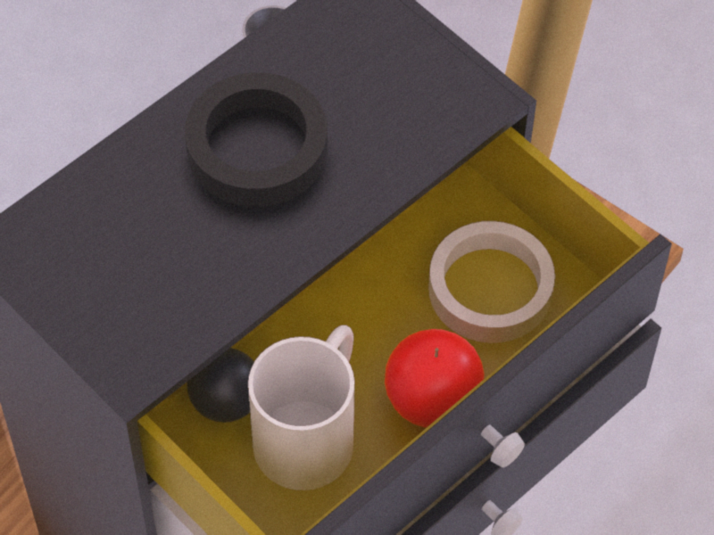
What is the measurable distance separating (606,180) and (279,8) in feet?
3.134

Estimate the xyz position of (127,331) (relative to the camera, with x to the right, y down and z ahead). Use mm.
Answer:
(-165, 46, 1490)

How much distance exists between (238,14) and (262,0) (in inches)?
1.85

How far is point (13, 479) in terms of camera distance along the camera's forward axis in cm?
206.1

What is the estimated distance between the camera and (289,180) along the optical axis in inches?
60.28

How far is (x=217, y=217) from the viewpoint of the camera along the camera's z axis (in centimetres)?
154.2

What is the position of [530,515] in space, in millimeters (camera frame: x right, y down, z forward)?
(235, 337, 2805)

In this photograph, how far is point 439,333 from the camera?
154.5 cm

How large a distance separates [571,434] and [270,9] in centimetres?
79.1

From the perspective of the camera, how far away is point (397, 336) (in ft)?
5.303

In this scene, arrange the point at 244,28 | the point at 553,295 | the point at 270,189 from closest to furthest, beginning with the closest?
the point at 270,189 → the point at 553,295 → the point at 244,28

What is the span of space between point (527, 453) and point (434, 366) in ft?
0.415

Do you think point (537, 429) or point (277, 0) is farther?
point (277, 0)

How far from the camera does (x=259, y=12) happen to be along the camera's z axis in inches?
89.41

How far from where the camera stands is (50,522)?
1875 millimetres

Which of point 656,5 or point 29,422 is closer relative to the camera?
point 29,422

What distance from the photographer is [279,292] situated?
1508 mm

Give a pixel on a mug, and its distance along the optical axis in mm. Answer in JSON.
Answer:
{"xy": [303, 399], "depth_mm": 1577}
